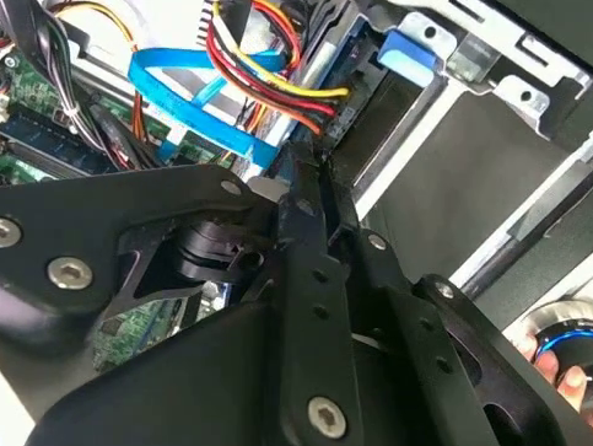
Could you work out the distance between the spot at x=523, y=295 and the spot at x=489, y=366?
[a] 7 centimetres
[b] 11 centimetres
[a] 7 centimetres
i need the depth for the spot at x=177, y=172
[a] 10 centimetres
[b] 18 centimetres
[a] 10 centimetres
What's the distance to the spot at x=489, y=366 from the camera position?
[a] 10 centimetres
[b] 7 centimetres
[a] 10 centimetres
